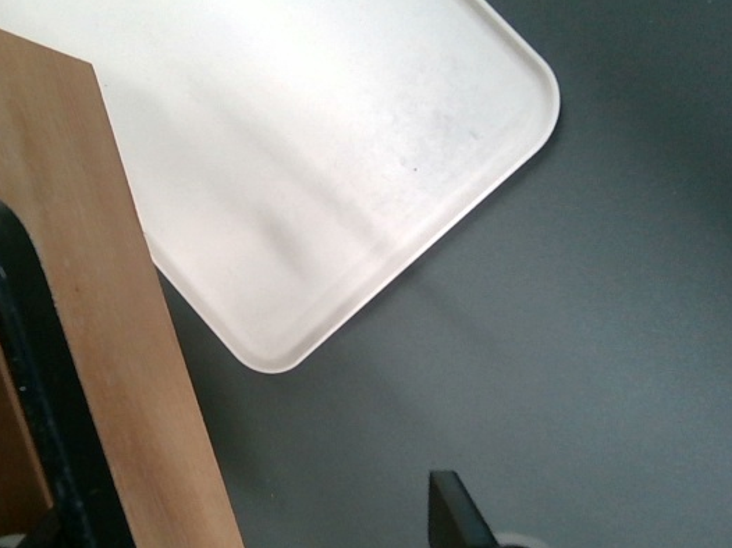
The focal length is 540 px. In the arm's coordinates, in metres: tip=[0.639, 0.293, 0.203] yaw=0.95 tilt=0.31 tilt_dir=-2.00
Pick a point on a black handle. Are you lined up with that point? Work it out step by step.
Black handle: pixel (43, 366)
Spot straight below the gripper: (384, 317)
Gap right in the image ≈ -0.027 m
Gap up in the image ≈ 0.048 m (measured in the arm's xy plane; from this camera angle, the point appears below the landing spot)
Image right, in the arm's axes = (cos(yaw), sin(yaw)) = (cos(0.95), sin(0.95)) = (0.582, 0.813)
Image up, in the arm's axes = (-sin(yaw), cos(yaw)) = (-0.813, 0.582)
Move = gap right × image right + gap up × image up = -0.027 × (0.582, 0.813) + 0.048 × (-0.813, 0.582) = (-0.055, 0.006) m
New position = tip + move = (0.639, 0.293) + (-0.055, 0.006) = (0.584, 0.299) m
Length of the move = √((-0.055)² + 0.006²) = 0.055 m
Lined up (within 0.02 m)? 0.055 ≥ 0.02, so no
